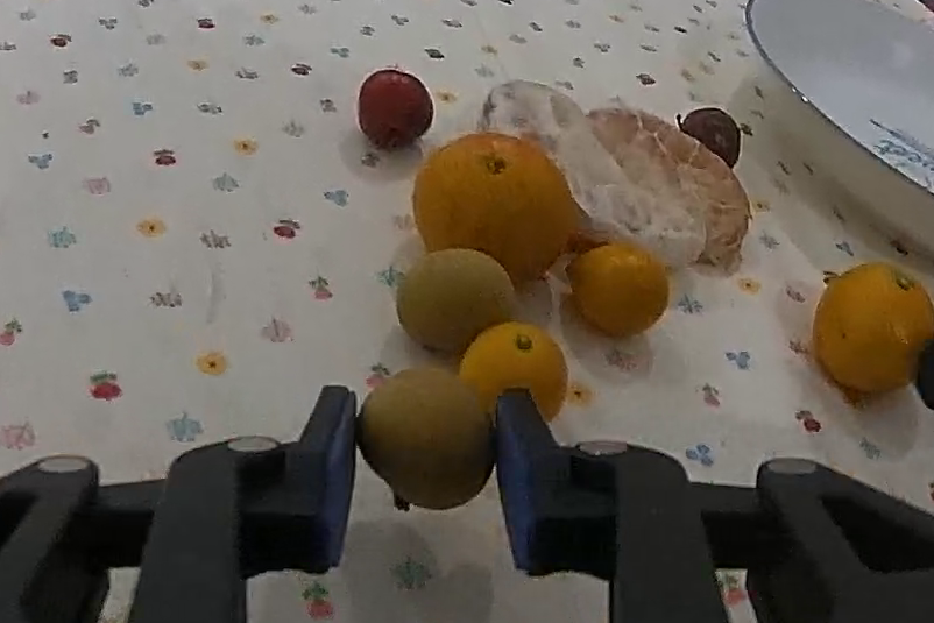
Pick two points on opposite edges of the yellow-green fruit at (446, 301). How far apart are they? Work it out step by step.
Actual size ~ 2.7 cm
Opposite edges: (404, 329), (501, 266)
Size in the image = sqrt((501 - 404)**2 + (329 - 266)**2) = 116 px
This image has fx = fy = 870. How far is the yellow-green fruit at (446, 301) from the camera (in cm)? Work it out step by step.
Depth = focal length * actual size / size in the image = 870 * 2.7 / 116 = 20.2 cm
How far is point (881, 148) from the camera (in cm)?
34.7
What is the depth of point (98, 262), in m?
0.209
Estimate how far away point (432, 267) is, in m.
0.203
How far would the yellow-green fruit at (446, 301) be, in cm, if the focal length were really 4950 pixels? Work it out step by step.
Depth = focal length * actual size / size in the image = 4950 * 2.7 / 116 = 115.2 cm
